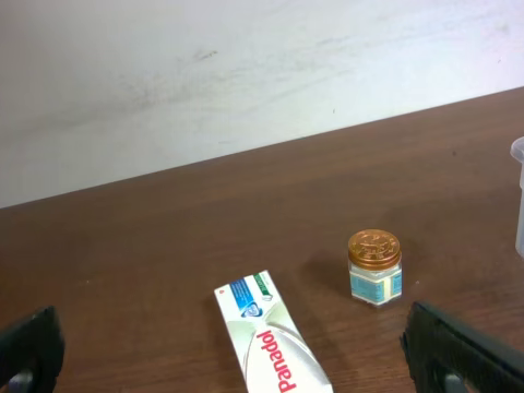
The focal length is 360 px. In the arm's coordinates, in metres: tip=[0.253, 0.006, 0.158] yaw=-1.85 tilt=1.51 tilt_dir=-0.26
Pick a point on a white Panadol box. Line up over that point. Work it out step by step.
White Panadol box: at (281, 367)
Where the gripper would land: below the picture
Offset right in the picture ~ -0.003 m
Offset up in the picture ~ 0.081 m
Picture right, in the arm's axes = (cos(yaw), sin(yaw)) = (cos(-1.85), sin(-1.85)) = (-0.276, -0.961)
Picture up, in the arm's axes = (-sin(yaw), cos(yaw)) = (0.961, -0.276)
Move = offset right * picture right + offset up * picture up = -0.003 * (-0.276, -0.961) + 0.081 * (0.961, -0.276) = (0.079, -0.019) m
Goal = tip + move = (0.253, 0.006) + (0.079, -0.019) = (0.332, -0.013) m
Length of the move = sqrt(0.079**2 + (-0.019)**2) = 0.081 m
Lined up to begin with (within 0.02 m)? 0.081 >= 0.02, so no
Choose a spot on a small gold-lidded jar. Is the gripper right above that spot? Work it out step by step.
Small gold-lidded jar: at (372, 245)
Where the gripper would land: below the picture
Offset right in the picture ~ 0.082 m
Offset up in the picture ~ 0.158 m
Picture right, in the arm's axes = (cos(yaw), sin(yaw)) = (cos(-1.85), sin(-1.85)) = (-0.276, -0.961)
Picture up, in the arm's axes = (-sin(yaw), cos(yaw)) = (0.961, -0.276)
Move = offset right * picture right + offset up * picture up = 0.082 * (-0.276, -0.961) + 0.158 * (0.961, -0.276) = (0.129, -0.122) m
Goal = tip + move = (0.253, 0.006) + (0.129, -0.122) = (0.382, -0.116) m
Length of the move = sqrt(0.129**2 + (-0.122)**2) = 0.178 m
Lined up (within 0.02 m)? 0.178 >= 0.02, so no
